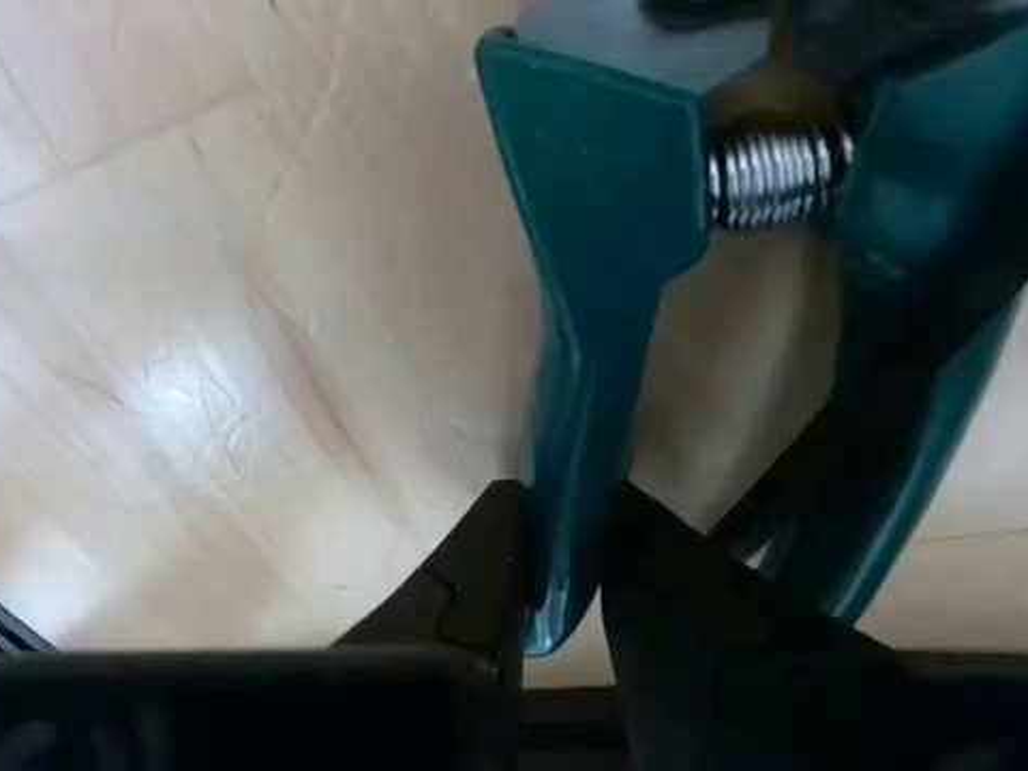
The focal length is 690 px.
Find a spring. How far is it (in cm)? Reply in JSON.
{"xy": [776, 170], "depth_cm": 6.5}
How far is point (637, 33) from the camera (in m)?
0.067
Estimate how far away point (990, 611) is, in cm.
10.3
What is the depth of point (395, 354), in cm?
10.0
